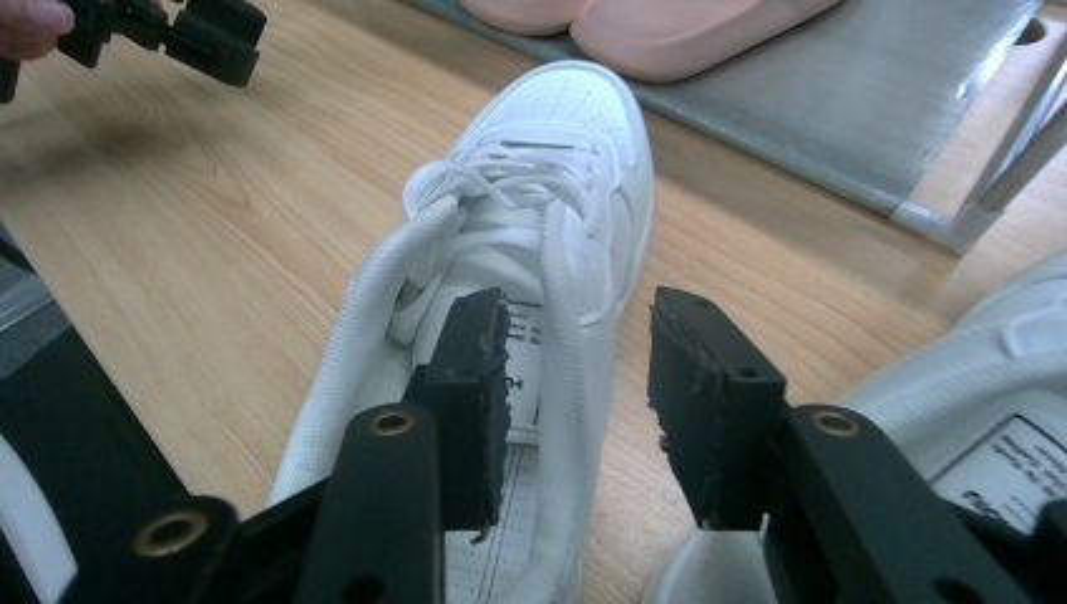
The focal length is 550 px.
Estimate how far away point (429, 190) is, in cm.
16.9
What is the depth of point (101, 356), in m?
0.250
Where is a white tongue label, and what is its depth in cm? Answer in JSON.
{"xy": [527, 313], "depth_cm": 17.7}
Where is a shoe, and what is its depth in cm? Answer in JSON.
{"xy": [527, 207], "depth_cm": 17.9}
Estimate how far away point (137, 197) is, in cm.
31.0
